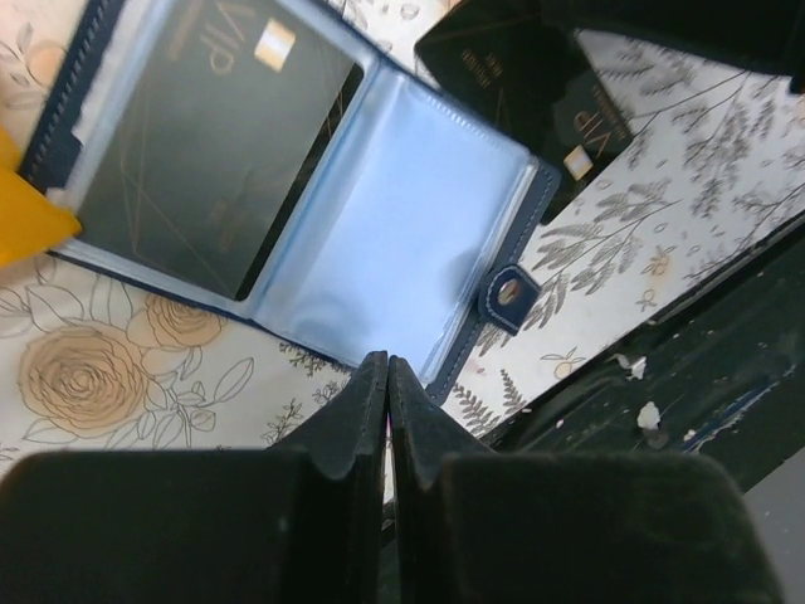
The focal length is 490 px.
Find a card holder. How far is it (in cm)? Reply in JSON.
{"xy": [253, 166], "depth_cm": 14.9}
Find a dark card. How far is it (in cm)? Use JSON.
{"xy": [239, 101], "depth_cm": 14.1}
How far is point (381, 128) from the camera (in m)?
0.161
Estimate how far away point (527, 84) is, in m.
0.182
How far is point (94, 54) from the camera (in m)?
0.126
